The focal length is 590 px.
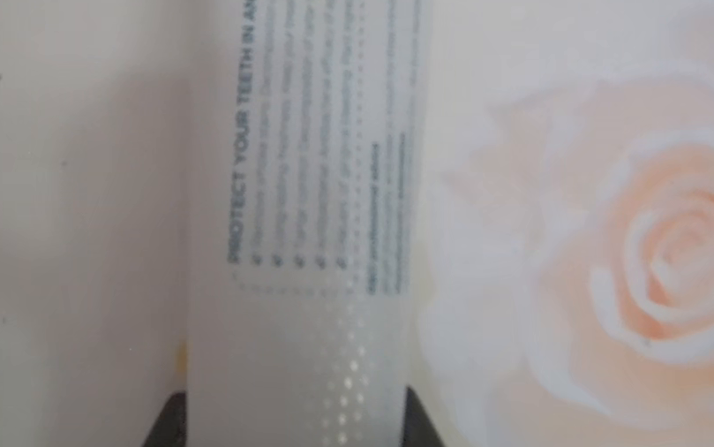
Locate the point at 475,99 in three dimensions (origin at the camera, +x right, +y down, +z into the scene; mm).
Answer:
(20, -21, 104)

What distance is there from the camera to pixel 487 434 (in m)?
0.110

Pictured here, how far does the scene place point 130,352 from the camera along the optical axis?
0.333 ft

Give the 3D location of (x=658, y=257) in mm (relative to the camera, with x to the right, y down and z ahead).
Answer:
(51, 4, 110)

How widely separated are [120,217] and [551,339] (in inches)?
2.96

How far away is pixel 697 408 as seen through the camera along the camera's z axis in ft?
0.373

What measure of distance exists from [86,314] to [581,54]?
0.094 meters

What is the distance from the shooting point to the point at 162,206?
100 mm

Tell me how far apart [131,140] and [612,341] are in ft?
0.286

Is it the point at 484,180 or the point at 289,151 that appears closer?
the point at 289,151

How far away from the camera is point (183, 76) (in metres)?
0.098

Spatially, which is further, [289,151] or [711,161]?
[711,161]

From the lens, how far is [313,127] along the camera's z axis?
77 millimetres

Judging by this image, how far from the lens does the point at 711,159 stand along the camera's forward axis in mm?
110

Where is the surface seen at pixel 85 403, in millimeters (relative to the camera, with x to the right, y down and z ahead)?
(-45, 27, 102)

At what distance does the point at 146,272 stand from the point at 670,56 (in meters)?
0.097

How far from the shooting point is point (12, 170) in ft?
0.316

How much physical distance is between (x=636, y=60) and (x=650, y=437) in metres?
0.060

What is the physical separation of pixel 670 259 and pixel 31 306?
0.355 ft

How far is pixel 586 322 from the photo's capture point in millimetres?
109
